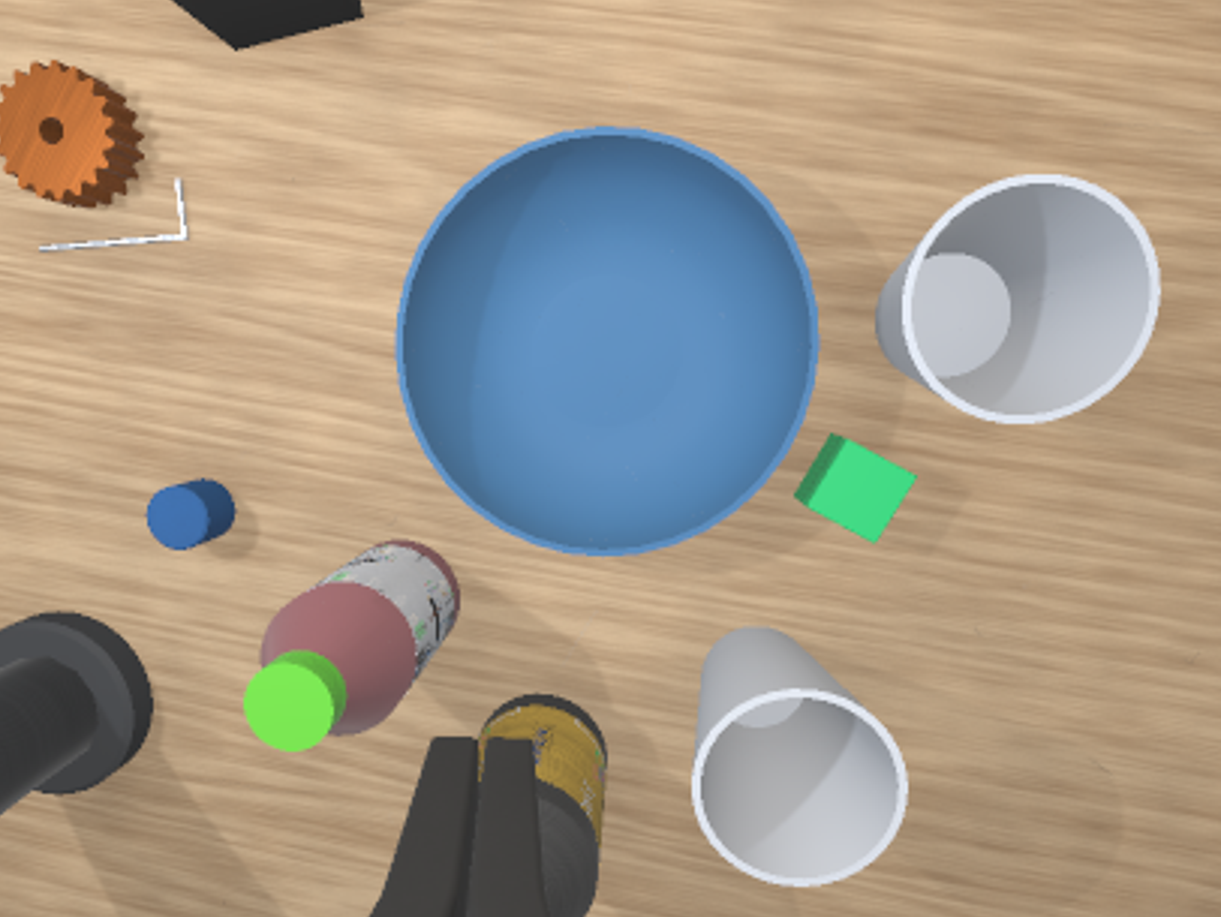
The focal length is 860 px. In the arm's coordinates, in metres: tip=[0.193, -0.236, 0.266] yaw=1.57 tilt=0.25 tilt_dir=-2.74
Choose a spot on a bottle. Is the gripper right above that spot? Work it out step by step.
Bottle: at (350, 644)
Spot straight below the gripper: (587, 503)
Gap right in the picture ≈ -0.077 m
Gap up in the picture ≈ -0.037 m
Picture right, in the arm's axes = (cos(yaw), sin(yaw)) = (cos(1.57), sin(1.57)) = (0.001, 1.000)
Picture up, in the arm's axes = (-sin(yaw), cos(yaw)) = (-1.000, 0.001)
Move = gap right × picture right + gap up × picture up = -0.077 × (0.001, 1.000) + (-0.037) × (-1.000, 0.001) = (0.037, -0.077) m
Target = tip + move = (0.193, -0.236) + (0.037, -0.077) = (0.230, -0.313) m
Distance to move = √(0.037² + (-0.077)²) = 0.085 m
Lined up (within 0.02 m)? 0.085 ≥ 0.02, so no
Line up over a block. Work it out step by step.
Block: at (855, 488)
Spot straight below the gripper: (587, 503)
Gap right in the picture ≈ 0.110 m
Gap up in the picture ≈ 0.011 m
Picture right, in the arm's axes = (cos(yaw), sin(yaw)) = (cos(1.57), sin(1.57)) = (0.001, 1.000)
Picture up, in the arm's axes = (-sin(yaw), cos(yaw)) = (-1.000, 0.001)
Move = gap right × picture right + gap up × picture up = 0.110 × (0.001, 1.000) + 0.011 × (-1.000, 0.001) = (-0.011, 0.110) m
Target = tip + move = (0.193, -0.236) + (-0.011, 0.110) = (0.182, -0.126) m
Distance to move = √((-0.011)² + 0.110²) = 0.111 m
Already lined up (within 0.02 m)? 0.111 ≥ 0.02, so no
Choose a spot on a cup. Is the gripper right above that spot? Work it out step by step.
Cup: at (789, 765)
Spot straight below the gripper: (587, 503)
Gap right in the picture ≈ 0.088 m
Gap up in the picture ≈ -0.108 m
Picture right, in the arm's axes = (cos(yaw), sin(yaw)) = (cos(1.57), sin(1.57)) = (0.001, 1.000)
Picture up, in the arm's axes = (-sin(yaw), cos(yaw)) = (-1.000, 0.001)
Move = gap right × picture right + gap up × picture up = 0.088 × (0.001, 1.000) + (-0.108) × (-1.000, 0.001) = (0.108, 0.088) m
Target = tip + move = (0.193, -0.236) + (0.108, 0.088) = (0.301, -0.148) m
Distance to move = √(0.108² + 0.088²) = 0.139 m
Lined up (within 0.02 m)? 0.139 ≥ 0.02, so no
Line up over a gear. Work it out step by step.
Gear: at (67, 136)
Spot straight below the gripper: (587, 503)
Gap right in the picture ≈ -0.227 m
Gap up in the picture ≈ 0.156 m
Picture right, in the arm's axes = (cos(yaw), sin(yaw)) = (cos(1.57), sin(1.57)) = (0.001, 1.000)
Picture up, in the arm's axes = (-sin(yaw), cos(yaw)) = (-1.000, 0.001)
Move = gap right × picture right + gap up × picture up = -0.227 × (0.001, 1.000) + 0.156 × (-1.000, 0.001) = (-0.156, -0.227) m
Target = tip + move = (0.193, -0.236) + (-0.156, -0.227) = (0.037, -0.463) m
Distance to move = √((-0.156)² + (-0.227)²) = 0.275 m
Already lined up (within 0.02 m)? 0.275 ≥ 0.02, so no
